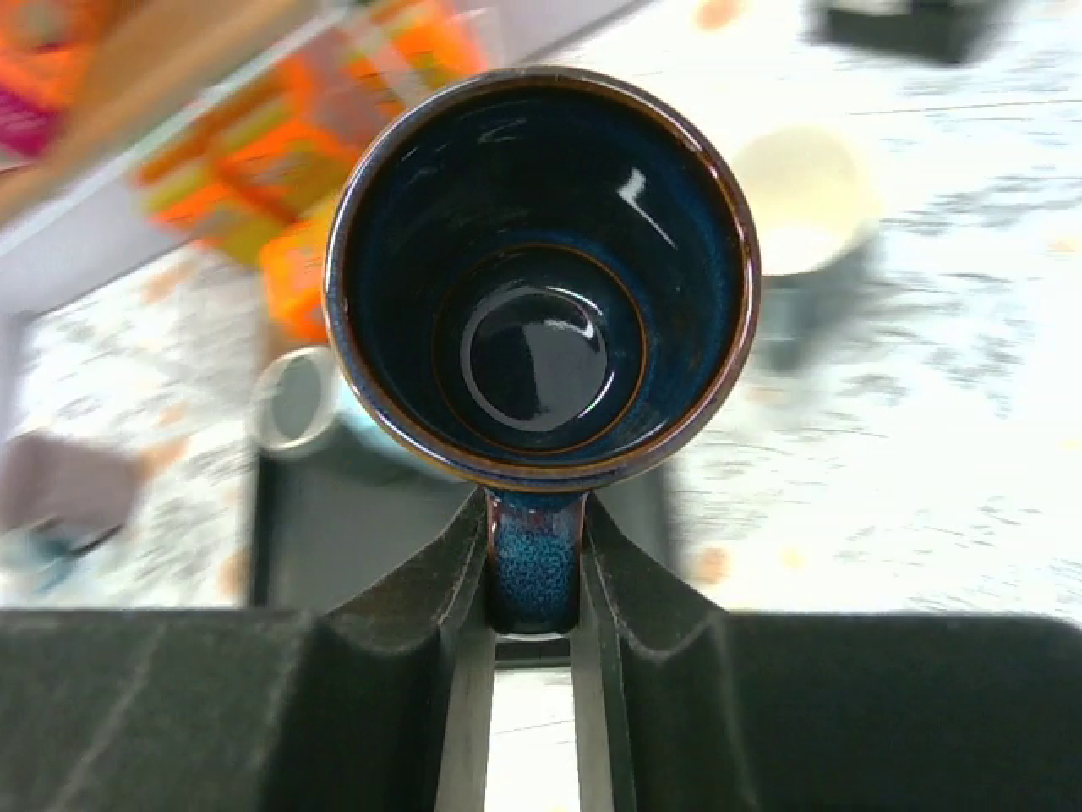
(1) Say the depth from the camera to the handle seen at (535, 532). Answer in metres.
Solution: 0.106
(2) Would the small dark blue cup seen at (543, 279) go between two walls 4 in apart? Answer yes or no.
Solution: Yes.
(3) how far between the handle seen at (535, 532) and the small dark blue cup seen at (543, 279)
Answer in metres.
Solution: 0.057
